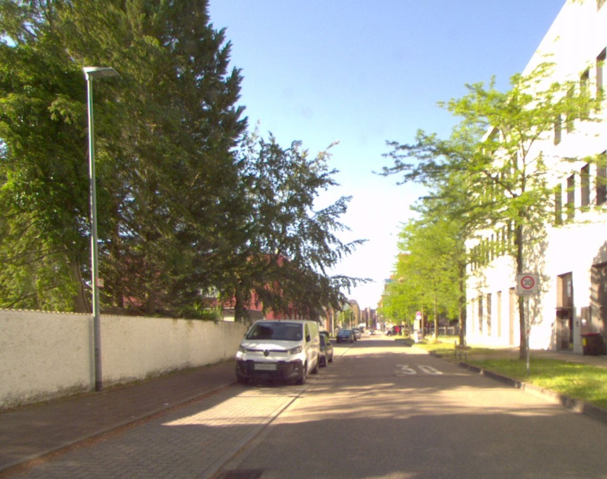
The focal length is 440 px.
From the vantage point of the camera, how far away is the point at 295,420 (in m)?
7.79

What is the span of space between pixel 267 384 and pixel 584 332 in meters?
15.6

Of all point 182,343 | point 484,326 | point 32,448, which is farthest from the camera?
point 484,326

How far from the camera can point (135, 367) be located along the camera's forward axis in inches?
475

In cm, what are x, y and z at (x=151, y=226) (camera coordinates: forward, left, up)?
(1527, 460, 27)

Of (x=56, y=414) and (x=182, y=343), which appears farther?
(x=182, y=343)

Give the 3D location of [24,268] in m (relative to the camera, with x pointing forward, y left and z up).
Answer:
(13.54, 7.44, -0.97)

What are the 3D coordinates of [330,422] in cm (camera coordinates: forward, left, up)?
(737, -49, -324)

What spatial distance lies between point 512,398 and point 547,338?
16969mm

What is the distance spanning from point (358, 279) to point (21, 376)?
691 inches

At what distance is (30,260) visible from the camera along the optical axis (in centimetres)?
1427

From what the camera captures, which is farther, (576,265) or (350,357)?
(350,357)

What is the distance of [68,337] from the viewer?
9.78 meters

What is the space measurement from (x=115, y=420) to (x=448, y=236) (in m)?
22.9

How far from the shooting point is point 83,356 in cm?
1013

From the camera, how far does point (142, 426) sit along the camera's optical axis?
7348mm

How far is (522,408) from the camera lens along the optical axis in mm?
7771

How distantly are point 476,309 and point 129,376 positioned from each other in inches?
1406

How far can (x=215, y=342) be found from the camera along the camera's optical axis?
17.9 m

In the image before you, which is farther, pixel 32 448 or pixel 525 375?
pixel 525 375

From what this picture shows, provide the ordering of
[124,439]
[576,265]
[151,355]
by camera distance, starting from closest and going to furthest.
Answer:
[124,439]
[151,355]
[576,265]

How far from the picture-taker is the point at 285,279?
2226 centimetres

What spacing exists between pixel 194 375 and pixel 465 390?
29.0ft
